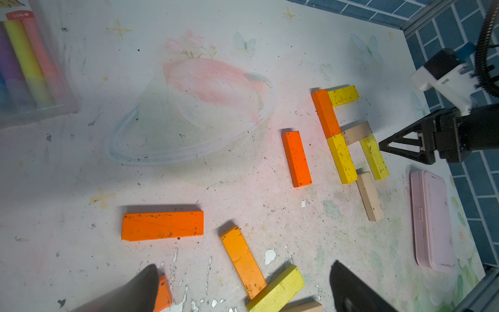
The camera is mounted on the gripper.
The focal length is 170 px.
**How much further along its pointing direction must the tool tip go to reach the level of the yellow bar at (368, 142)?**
286 millimetres.

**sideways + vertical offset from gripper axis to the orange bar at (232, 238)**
15 millimetres to the left and 99 millimetres down.

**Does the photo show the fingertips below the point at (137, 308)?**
No.

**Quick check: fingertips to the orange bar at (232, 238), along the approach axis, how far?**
106 millimetres.

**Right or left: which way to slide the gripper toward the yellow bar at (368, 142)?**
Right.

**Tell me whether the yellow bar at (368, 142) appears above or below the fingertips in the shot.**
Above.

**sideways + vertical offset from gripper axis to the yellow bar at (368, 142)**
261 millimetres to the right and 37 millimetres down.

